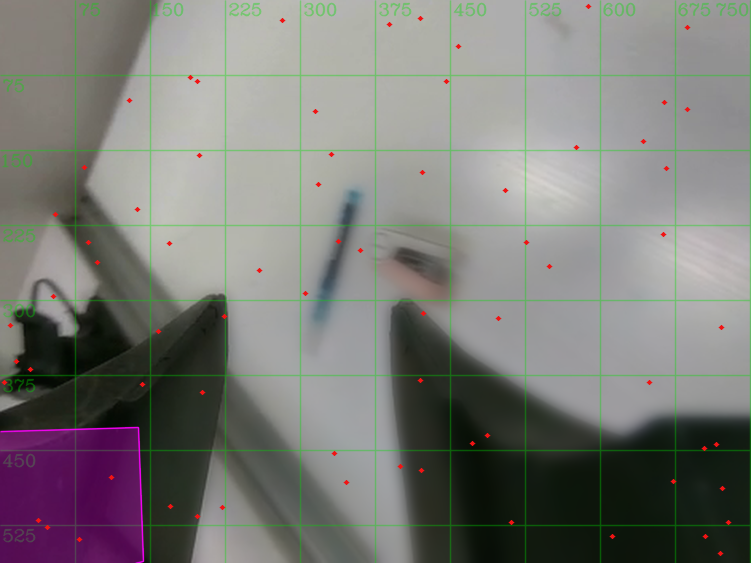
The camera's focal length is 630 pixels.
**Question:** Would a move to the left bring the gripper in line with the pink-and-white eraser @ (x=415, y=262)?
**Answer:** no

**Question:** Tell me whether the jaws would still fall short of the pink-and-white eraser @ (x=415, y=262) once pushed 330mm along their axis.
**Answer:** no

